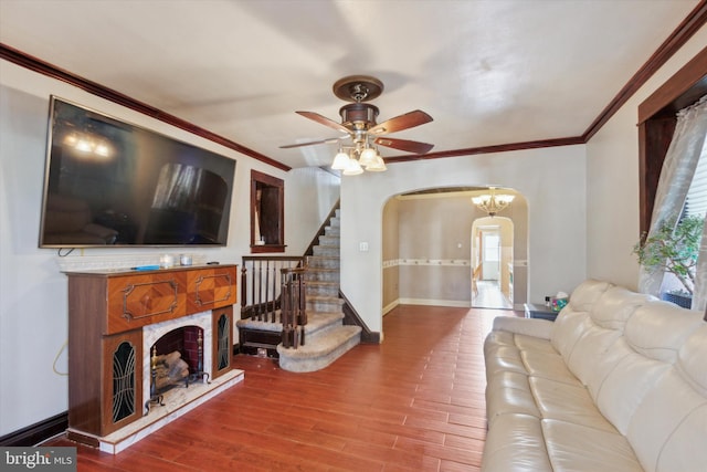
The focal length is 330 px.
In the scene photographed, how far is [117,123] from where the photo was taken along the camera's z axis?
254cm

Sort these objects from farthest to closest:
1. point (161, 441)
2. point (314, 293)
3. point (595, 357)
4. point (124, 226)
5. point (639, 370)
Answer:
point (314, 293) > point (124, 226) > point (161, 441) > point (595, 357) > point (639, 370)

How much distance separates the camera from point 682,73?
75.4 inches

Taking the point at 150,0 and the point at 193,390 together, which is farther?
the point at 193,390

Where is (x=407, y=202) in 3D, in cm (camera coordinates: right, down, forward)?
(125, -77, 776)

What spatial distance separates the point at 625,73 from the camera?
2354 mm

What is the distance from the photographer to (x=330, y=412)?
266 cm

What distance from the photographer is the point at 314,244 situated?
6121mm

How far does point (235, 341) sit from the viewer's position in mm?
4145

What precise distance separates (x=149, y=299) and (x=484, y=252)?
1499 centimetres

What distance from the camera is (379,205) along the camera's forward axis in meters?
4.64

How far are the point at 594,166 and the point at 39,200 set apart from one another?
4807mm

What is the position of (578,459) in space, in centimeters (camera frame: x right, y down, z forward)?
(87, 86, 129)

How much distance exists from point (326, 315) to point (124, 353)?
254cm

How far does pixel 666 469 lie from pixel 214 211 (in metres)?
3.70

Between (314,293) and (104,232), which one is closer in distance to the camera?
(104,232)

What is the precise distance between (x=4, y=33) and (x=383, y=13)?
2.19 meters

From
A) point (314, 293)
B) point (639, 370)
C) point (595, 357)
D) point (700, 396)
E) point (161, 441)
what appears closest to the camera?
point (700, 396)

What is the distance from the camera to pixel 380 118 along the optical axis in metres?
3.18

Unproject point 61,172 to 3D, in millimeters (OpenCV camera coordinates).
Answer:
(-1976, -426, 2256)

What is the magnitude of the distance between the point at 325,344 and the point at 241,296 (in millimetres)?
1267

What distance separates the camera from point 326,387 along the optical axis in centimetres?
314

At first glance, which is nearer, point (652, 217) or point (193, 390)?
point (652, 217)
